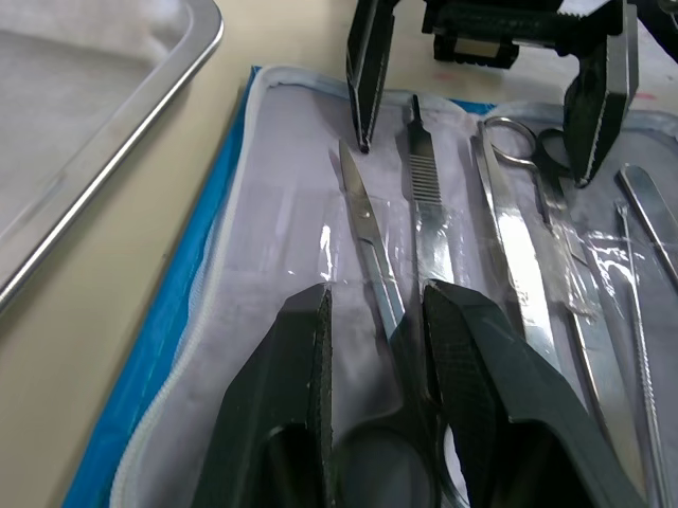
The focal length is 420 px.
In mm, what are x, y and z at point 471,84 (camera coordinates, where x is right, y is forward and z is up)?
(58, 182, 75)

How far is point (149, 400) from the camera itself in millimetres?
90

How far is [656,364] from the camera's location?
0.348ft

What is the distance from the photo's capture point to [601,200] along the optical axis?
0.461ft

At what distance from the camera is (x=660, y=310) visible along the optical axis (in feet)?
0.381

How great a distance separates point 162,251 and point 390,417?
76 mm

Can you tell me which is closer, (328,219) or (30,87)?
(328,219)

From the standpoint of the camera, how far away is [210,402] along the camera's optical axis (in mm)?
90

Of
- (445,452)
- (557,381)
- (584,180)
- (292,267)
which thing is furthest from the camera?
(584,180)

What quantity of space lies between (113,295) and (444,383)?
0.086 m

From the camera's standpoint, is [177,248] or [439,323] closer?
[439,323]

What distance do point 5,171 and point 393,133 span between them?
0.131 metres

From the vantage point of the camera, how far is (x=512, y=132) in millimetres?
160

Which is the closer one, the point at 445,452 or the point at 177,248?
the point at 445,452

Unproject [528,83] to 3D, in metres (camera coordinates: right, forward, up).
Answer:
(0.084, 0.185, 0.077)

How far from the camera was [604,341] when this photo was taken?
4.30 inches

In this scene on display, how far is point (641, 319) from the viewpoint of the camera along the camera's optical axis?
11.4cm

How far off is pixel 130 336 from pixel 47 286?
0.031 metres

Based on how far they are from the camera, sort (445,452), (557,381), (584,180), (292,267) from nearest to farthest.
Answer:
1. (557,381)
2. (445,452)
3. (292,267)
4. (584,180)

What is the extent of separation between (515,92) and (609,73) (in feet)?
0.153

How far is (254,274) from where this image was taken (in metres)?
0.111

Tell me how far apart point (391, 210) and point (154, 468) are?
9.0 cm

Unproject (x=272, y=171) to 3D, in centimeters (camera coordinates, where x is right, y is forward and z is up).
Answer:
(-2.2, 13.5, 2.7)
